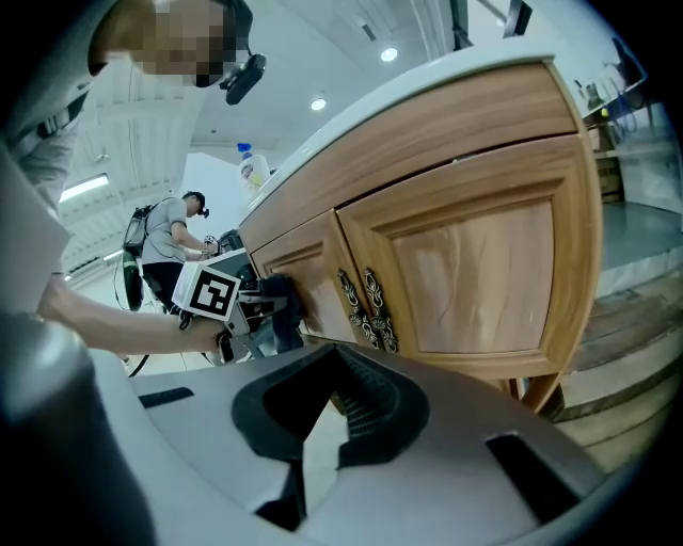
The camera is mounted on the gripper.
Point 426,187 is at a depth of 130 mm.
The 3D distance between point 318,294 and point 426,187 comes to 234 mm.
From the viewpoint of this photo, point 300,319 is 338 mm away.
Of the two, point 224,290 and point 267,293, the farther is point 267,293.
From point 300,319 to point 465,252 it is 319 mm.
